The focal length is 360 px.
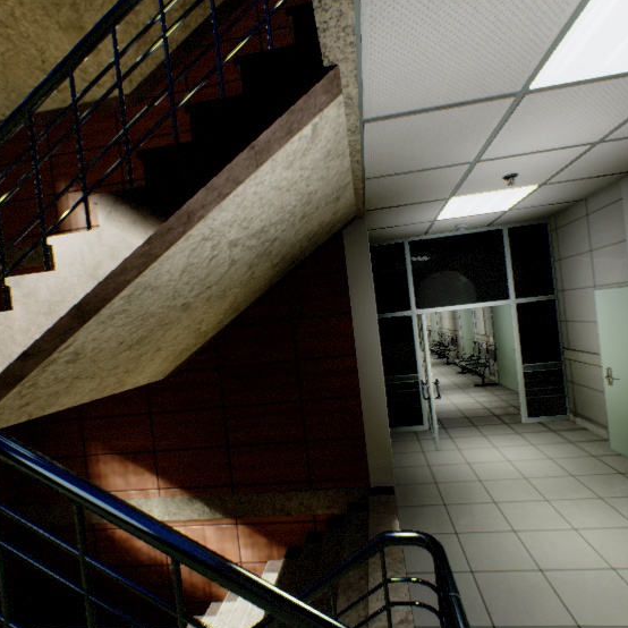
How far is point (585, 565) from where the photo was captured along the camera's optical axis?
8.64ft

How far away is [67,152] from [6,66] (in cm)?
109

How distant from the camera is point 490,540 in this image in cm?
305

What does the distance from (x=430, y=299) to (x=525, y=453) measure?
267 cm

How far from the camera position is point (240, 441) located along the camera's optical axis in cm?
455

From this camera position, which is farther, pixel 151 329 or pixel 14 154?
pixel 14 154

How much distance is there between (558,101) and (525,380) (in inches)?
186

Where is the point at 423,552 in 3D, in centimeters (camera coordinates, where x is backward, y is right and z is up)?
(-300, 93, -203)

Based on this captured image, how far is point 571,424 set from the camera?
5.56m

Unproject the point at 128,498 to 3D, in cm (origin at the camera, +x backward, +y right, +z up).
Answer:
(-478, -244, -244)

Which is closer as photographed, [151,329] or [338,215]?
[151,329]

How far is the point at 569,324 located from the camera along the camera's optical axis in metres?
5.55

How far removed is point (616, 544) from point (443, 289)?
13.1 feet

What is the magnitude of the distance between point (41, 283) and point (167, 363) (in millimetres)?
2244

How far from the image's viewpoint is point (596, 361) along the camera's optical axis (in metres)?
4.88

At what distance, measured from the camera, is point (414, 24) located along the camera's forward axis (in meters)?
1.61

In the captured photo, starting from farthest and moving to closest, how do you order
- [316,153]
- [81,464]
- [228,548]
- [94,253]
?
1. [81,464]
2. [228,548]
3. [316,153]
4. [94,253]

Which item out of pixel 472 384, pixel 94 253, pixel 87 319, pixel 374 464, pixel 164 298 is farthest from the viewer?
pixel 472 384

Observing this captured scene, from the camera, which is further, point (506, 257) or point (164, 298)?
point (506, 257)

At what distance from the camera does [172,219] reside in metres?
1.83

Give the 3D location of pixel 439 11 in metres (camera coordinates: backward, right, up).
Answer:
(-1.56, 0.53, 1.27)

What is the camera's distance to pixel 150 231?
182 cm

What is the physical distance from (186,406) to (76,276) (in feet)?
10.3
